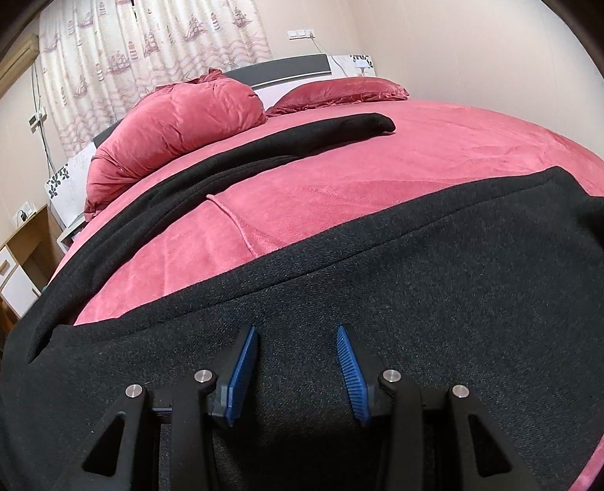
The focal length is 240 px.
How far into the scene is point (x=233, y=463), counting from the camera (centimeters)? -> 6.8 cm
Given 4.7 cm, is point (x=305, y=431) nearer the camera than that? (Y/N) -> N
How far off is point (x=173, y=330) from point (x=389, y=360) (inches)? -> 4.9 in
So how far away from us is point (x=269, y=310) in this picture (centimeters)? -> 13.3 cm
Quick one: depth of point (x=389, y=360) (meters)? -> 0.097 m
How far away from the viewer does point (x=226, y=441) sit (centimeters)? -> 7.6 cm
